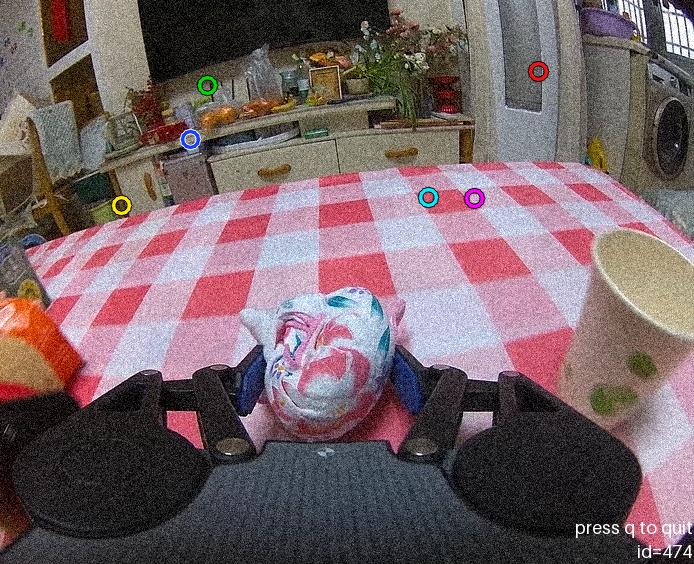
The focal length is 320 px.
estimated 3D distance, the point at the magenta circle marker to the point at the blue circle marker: 1183 mm.
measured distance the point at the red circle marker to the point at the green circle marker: 1404 mm.
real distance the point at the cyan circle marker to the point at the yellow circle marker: 1501 mm.
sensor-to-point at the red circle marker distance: 827 mm.
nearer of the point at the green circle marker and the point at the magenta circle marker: The point at the magenta circle marker.
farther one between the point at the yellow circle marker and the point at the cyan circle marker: The point at the yellow circle marker.
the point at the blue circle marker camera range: 1114 mm.
